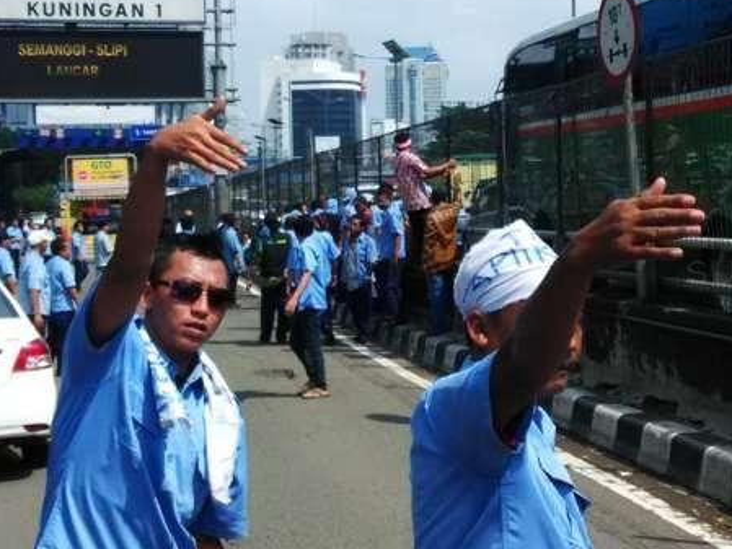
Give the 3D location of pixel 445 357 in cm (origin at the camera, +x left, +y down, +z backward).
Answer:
(-85, 89, -1370)

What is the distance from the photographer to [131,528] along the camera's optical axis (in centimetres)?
275

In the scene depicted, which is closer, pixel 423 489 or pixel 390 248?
pixel 423 489

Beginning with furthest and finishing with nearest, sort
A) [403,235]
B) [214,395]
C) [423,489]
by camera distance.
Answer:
1. [403,235]
2. [214,395]
3. [423,489]

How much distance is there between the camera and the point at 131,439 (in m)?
2.77

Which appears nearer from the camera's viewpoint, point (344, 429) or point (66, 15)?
point (344, 429)

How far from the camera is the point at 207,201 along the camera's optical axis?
4134 centimetres

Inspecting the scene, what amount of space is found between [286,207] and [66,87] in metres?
5.57

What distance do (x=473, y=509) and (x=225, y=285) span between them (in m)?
0.97

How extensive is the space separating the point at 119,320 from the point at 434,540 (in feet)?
2.72

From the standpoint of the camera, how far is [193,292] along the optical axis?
3.04 meters

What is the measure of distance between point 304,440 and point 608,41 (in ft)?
12.3

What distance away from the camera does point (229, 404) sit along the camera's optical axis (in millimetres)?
3081

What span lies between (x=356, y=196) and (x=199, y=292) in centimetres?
1794

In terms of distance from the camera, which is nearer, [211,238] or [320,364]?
[211,238]

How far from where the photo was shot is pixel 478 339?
8.28 ft

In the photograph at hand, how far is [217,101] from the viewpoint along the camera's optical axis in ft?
9.09

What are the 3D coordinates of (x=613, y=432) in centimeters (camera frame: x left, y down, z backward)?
(-176, 112, -908)

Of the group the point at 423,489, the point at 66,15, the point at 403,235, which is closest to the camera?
the point at 423,489

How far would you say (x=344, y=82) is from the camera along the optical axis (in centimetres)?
7873

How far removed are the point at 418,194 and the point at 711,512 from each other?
27.4ft

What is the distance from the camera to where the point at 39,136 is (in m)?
60.1

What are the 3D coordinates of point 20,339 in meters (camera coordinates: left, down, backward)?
(2.34, 0.44, -8.76)
